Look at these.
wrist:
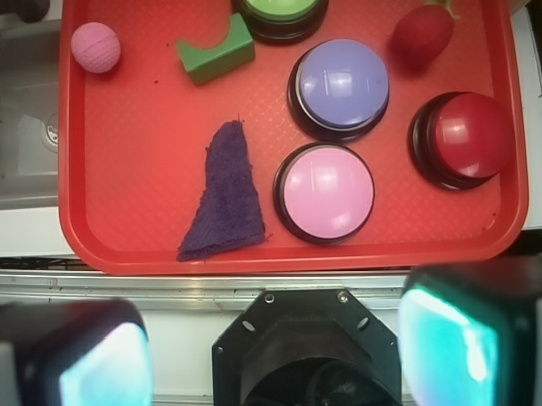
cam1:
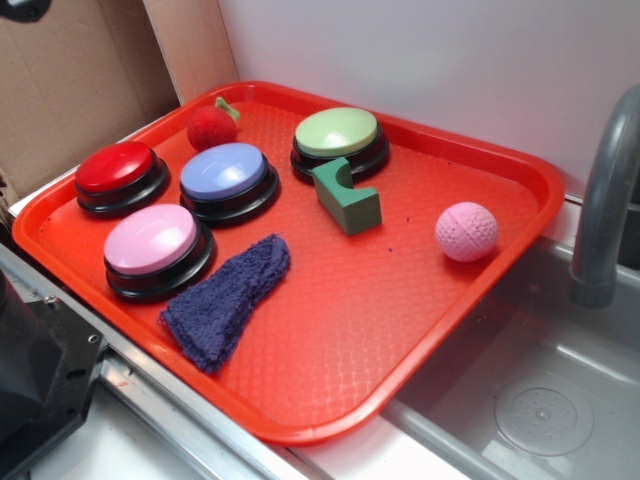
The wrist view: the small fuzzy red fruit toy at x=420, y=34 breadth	5.6 centimeters
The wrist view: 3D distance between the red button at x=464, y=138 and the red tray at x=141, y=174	27.5 centimeters
